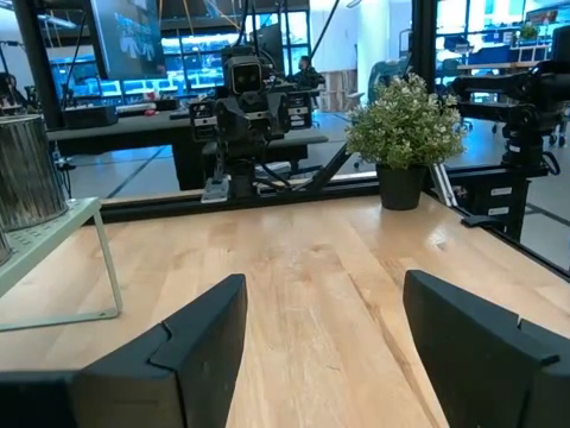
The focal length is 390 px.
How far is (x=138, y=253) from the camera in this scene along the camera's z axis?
1.997 ft

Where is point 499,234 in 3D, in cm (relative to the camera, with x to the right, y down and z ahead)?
(31.7, 3.1, 56.4)

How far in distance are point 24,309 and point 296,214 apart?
0.44m

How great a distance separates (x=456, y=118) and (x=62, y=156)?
3.402ft

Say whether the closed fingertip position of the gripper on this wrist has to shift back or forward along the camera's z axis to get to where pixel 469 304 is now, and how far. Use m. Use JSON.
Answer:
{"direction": "back", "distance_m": 0.029}

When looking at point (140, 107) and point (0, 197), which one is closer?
point (0, 197)

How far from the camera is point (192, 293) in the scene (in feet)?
1.57

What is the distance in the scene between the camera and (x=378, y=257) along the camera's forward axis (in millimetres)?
527

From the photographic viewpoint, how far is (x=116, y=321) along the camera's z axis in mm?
432

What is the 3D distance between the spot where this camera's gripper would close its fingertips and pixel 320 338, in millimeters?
288

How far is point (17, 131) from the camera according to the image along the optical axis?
1.036ft

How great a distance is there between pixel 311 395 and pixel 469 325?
268 millimetres

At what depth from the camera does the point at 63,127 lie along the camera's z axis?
3.463 ft

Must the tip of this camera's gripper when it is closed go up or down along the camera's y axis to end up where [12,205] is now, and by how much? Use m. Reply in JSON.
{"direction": "up", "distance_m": 0.028}

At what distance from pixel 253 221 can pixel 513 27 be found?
398.2 cm

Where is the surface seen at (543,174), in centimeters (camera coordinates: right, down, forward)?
(54.7, -8.4, 80.5)

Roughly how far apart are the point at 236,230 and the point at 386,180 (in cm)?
27.6

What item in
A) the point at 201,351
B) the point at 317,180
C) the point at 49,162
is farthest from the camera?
the point at 317,180

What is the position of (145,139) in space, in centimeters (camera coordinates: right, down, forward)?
(-39.0, -20.7, 107.7)

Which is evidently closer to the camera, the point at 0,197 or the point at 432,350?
the point at 432,350

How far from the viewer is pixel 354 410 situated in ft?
0.95

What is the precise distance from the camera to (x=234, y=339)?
0.291 ft

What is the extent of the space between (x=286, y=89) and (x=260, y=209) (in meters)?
0.25

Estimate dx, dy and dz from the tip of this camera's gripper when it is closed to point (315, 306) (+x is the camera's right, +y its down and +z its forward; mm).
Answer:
(23, 83, 321)

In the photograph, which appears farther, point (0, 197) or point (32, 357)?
point (32, 357)

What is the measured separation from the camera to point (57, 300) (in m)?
0.49

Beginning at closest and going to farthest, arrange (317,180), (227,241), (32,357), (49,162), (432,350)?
(432,350), (49,162), (32,357), (227,241), (317,180)
